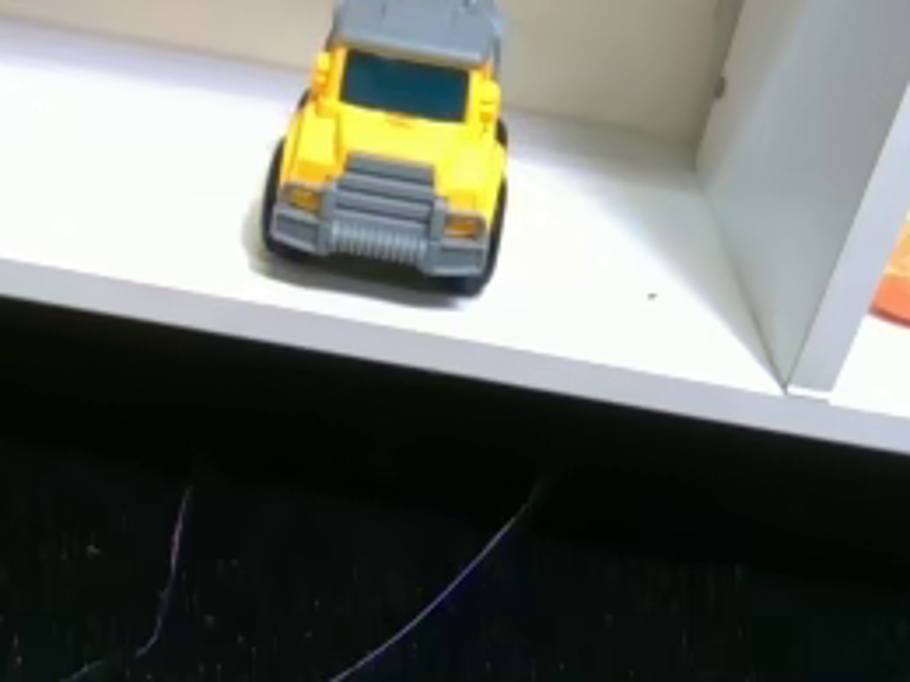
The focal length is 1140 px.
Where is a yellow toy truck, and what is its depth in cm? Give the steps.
Pixel: (390, 176)
Opposite edges: (302, 99), (504, 140)
Size in pixels = sqrt((504 - 302)^2 + (140 - 99)^2) = 206 px
True size ≈ 5.3 cm
Distance = focal length * true size / size in pixels = 1140 * 5.3 / 206 = 29.3 cm
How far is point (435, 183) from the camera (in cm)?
28.1
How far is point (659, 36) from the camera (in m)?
0.424
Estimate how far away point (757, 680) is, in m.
0.344
